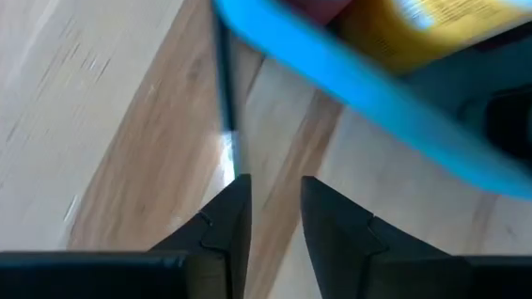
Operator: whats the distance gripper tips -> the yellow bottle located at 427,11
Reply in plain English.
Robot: I estimate 7.7 cm.
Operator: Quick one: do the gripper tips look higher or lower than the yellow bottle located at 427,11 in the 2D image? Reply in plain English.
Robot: In the 2D image, the gripper tips appear lower than the yellow bottle located at 427,11.
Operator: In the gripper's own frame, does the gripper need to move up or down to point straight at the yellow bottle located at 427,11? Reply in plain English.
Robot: It's up in the gripper's frame.
